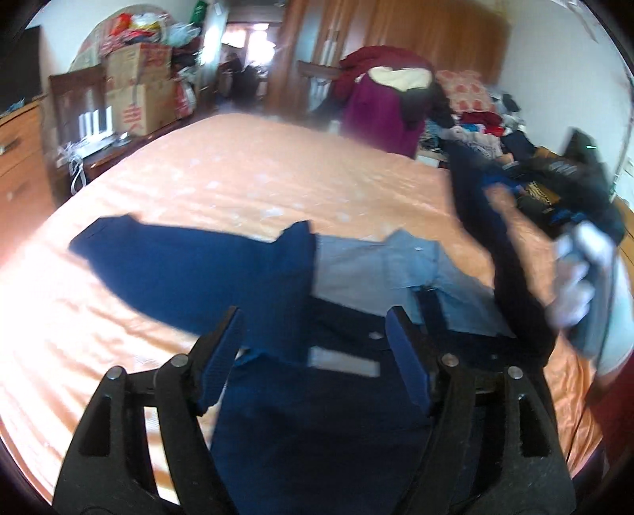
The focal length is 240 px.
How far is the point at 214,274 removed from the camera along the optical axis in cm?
30.6

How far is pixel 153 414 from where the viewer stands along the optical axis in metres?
0.150

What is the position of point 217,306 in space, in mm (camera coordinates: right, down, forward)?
(-114, 63, 271)

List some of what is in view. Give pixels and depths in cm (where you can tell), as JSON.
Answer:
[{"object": "orange bed cover", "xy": [246, 178], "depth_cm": 55.2}, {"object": "purple garment", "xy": [380, 115]}, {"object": "navy jacket", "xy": [300, 415], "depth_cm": 19.0}]

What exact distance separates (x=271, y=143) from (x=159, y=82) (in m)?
1.087

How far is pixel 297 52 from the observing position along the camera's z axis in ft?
4.533

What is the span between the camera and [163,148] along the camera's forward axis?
602mm

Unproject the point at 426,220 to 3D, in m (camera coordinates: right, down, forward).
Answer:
(0.310, -0.089, 0.611)

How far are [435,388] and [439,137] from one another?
1328 mm

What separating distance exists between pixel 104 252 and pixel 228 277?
0.215m

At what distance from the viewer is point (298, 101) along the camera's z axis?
1.617m

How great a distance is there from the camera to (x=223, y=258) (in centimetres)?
32.9

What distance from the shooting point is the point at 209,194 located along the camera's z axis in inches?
18.35

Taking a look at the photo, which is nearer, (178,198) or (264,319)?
(264,319)

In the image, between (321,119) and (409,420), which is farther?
(321,119)

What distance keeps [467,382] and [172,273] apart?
33.1 cm

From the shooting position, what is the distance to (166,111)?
1.191 m

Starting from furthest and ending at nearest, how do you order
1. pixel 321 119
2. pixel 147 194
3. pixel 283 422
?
pixel 321 119
pixel 147 194
pixel 283 422
